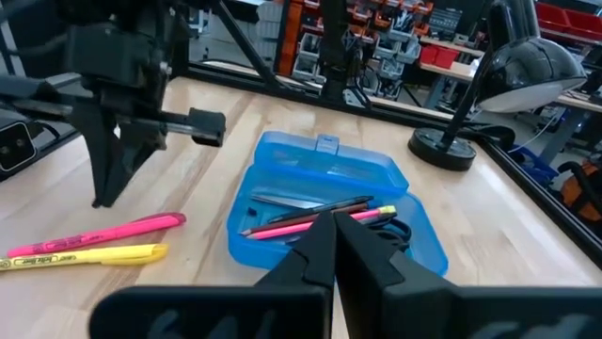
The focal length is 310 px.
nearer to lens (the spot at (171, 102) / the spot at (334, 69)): The spot at (171, 102)
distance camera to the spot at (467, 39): 138.3 inches
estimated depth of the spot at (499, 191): 20.7 inches
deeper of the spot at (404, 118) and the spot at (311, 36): The spot at (311, 36)
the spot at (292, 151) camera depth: 18.5 inches
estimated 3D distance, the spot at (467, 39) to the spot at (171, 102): 154.6 inches
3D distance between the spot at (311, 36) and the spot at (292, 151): 81.3 inches
